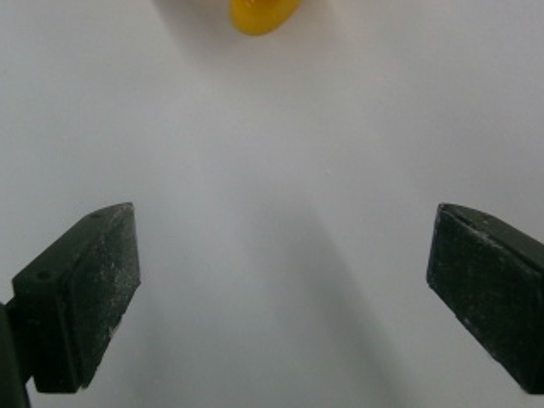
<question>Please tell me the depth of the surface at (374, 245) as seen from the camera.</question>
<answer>15.5 cm.</answer>
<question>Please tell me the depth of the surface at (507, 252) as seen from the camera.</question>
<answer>7.4 cm.</answer>
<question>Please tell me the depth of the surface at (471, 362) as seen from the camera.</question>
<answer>14.4 cm.</answer>
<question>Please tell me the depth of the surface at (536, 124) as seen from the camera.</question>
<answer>17.0 cm.</answer>
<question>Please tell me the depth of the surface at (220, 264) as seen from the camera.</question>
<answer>15.2 cm.</answer>
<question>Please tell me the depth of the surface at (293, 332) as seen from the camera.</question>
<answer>14.6 cm.</answer>
